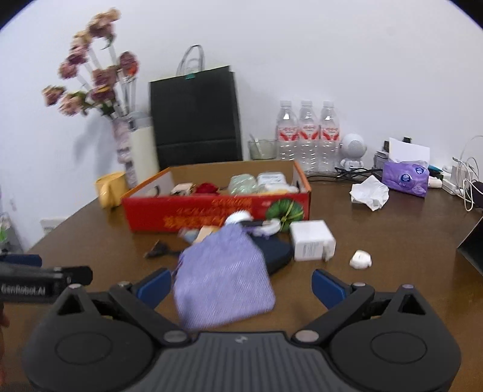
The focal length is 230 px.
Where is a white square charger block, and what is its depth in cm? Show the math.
Pixel: (312, 244)
Endpoints: (291, 241), (335, 239)
Apparent size = sqrt((335 - 291)^2 + (241 - 239)^2) = 44 px
True size ≈ 5.9 cm
Depth = focal length * true size / apparent size = 230 * 5.9 / 44 = 30.8 cm
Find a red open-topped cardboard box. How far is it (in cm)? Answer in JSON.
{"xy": [211, 211], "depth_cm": 35.0}
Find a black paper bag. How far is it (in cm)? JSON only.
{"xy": [196, 118], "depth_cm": 55.4}
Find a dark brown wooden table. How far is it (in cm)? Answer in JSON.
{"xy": [392, 241], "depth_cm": 30.9}
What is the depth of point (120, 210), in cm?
51.0
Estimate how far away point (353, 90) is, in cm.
55.6
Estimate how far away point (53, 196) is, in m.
0.85
